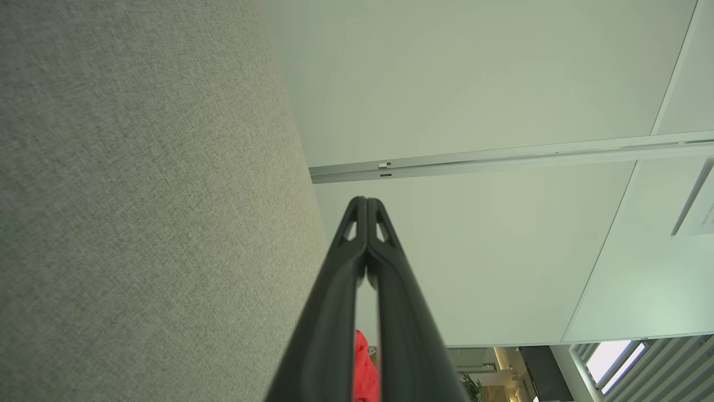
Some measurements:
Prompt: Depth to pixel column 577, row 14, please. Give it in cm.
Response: 55.9 centimeters

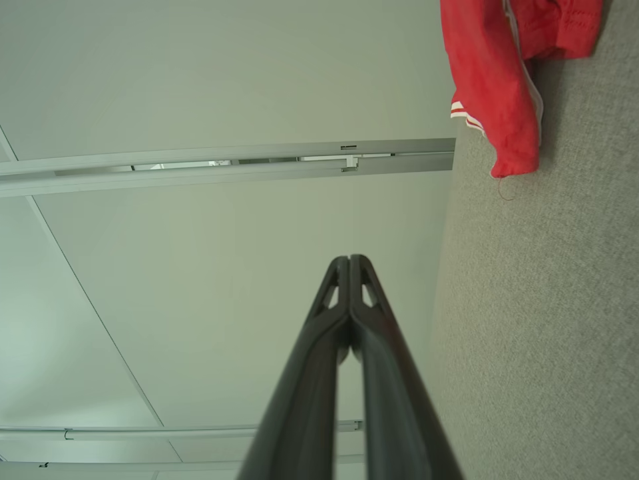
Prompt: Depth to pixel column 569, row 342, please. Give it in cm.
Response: 17.2 centimeters

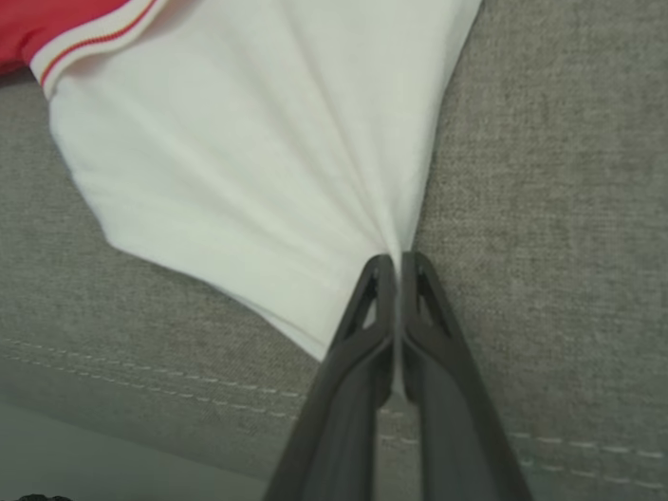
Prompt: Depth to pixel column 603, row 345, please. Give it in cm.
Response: 8.5 centimeters

